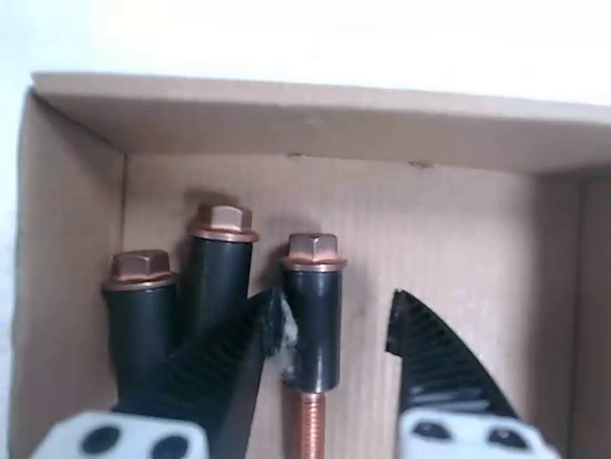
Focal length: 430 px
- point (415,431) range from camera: 7.4 centimeters
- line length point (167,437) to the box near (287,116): 6.8 centimeters
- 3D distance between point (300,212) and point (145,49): 6.6 centimeters
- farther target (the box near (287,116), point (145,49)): point (145,49)
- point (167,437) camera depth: 7.2 centimeters
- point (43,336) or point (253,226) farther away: point (253,226)
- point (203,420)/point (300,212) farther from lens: point (300,212)
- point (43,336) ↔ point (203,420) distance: 4.8 centimeters
